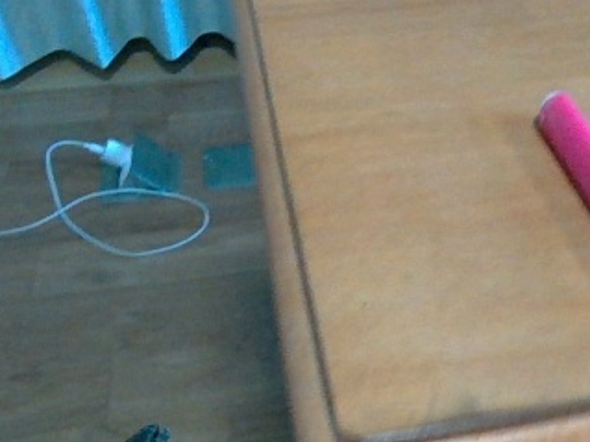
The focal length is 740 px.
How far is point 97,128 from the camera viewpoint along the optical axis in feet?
4.24

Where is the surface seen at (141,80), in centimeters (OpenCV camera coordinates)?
(-27.0, -24.8, 141.5)

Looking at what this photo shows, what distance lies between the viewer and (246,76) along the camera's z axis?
1.220 feet

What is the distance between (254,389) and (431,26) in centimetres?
56.4

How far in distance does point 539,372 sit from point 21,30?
1.32 meters

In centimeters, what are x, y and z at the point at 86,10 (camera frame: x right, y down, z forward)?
(-34.0, -34.4, 133.0)

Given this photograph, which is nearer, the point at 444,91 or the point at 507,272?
the point at 507,272

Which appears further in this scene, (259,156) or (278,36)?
(278,36)

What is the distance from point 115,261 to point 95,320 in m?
0.11

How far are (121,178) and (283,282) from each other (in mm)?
947

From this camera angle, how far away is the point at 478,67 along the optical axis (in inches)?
13.82

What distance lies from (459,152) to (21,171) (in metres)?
1.03

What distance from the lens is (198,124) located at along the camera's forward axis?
1.29 meters

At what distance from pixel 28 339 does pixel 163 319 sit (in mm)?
161

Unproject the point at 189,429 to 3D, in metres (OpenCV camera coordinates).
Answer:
(-0.116, 0.231, 0.816)

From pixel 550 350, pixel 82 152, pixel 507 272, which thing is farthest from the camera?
pixel 82 152

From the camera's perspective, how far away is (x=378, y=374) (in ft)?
0.68

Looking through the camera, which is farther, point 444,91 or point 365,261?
point 444,91

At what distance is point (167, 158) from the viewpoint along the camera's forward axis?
1211 mm

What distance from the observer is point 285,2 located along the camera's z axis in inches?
16.41

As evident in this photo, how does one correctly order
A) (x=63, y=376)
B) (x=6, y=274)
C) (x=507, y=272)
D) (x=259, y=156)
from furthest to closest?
(x=6, y=274) > (x=63, y=376) > (x=259, y=156) > (x=507, y=272)

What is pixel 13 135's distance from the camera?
1.28 meters

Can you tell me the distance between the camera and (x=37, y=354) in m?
0.92
